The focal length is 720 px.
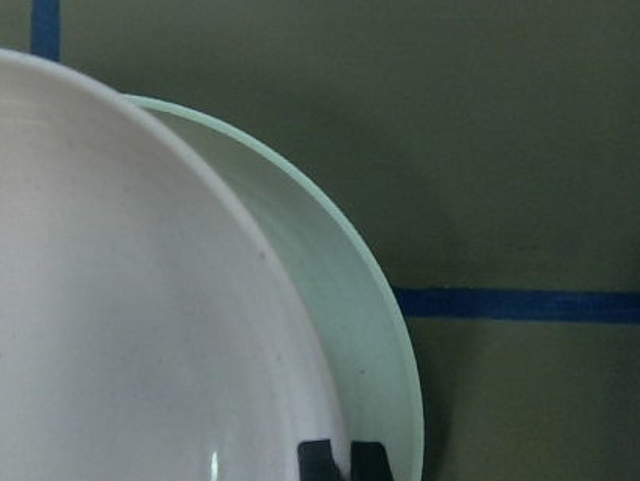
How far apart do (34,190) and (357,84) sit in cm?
10.1

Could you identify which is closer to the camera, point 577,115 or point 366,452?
point 366,452

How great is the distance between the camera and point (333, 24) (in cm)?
22.3

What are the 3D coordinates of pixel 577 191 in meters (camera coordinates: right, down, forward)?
(0.079, -0.015, 0.223)

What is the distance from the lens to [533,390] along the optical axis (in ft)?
0.742

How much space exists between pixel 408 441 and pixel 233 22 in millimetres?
140

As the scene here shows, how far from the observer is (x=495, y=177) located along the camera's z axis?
22.4cm

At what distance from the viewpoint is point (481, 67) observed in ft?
0.729

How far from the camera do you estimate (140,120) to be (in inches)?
6.82

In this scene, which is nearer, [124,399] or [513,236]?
[124,399]

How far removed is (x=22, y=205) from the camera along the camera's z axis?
0.621ft

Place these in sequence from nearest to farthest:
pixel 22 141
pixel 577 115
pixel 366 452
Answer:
pixel 366 452 < pixel 22 141 < pixel 577 115

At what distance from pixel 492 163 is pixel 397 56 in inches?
1.74

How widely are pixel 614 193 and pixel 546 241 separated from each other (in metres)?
0.025

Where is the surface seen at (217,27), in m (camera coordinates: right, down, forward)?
(-0.032, -0.068, 0.225)

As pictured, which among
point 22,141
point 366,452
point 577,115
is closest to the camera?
point 366,452

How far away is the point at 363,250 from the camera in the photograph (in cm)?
20.9

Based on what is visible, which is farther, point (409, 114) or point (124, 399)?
point (409, 114)

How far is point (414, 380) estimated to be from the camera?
214 millimetres

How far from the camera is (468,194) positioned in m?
0.224

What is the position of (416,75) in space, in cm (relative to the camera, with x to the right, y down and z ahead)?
(3.0, -5.1, 22.3)

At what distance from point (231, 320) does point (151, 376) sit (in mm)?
31
